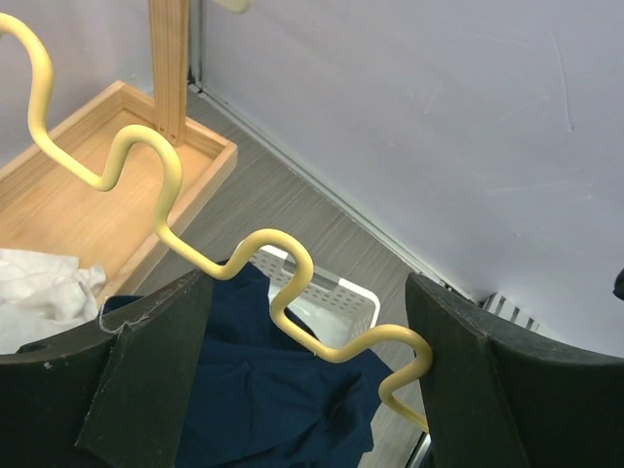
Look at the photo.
- hey, quick one: if someone slid the white basket at pixel <338, 309> over to the navy garment at pixel <271, 407>, would it be getting closer to the camera or farther from it?
- closer
- Should the navy garment at pixel <271, 407> go down or up in the frame in order to reach the white basket at pixel <338, 309>?
- up
- As seen in the picture, which way should the gripper move horizontally to close the gap between itself and the navy garment at pixel <271, 407>?
- left
- In which horizontal direction in the image must the white basket at pixel <338, 309> be moved to line up with the gripper?
- left
